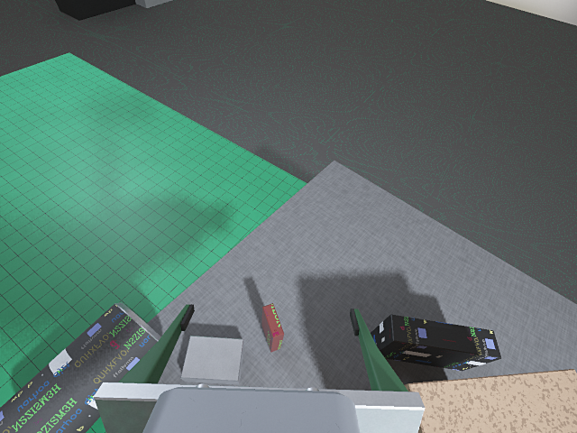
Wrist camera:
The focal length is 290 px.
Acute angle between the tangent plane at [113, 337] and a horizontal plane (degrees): 11°
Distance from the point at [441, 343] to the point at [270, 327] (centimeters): 16 cm
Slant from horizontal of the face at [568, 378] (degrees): 0°
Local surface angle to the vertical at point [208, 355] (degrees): 90°
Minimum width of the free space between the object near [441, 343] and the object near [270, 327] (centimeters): 10 cm
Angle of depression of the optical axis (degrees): 53°
